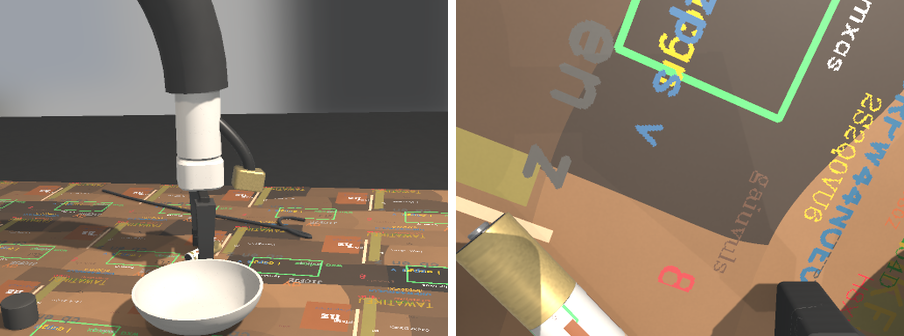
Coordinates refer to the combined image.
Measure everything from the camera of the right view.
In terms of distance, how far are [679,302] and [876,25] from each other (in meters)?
0.082

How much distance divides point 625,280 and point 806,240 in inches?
1.86

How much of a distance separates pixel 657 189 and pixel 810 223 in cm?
4.0

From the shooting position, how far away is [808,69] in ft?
0.286

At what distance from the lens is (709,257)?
0.097m

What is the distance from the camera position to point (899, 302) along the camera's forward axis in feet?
0.337

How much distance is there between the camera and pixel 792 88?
0.088 m

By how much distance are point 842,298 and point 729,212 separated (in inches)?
1.58

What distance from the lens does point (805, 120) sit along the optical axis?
0.090 m

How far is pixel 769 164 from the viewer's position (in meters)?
0.092

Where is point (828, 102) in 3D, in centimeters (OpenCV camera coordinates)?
(3.5, -1.6, 8.9)

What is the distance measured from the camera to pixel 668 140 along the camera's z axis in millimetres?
89

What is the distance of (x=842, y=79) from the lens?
0.088m

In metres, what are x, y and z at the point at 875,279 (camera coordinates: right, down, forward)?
(0.052, 0.030, 0.101)
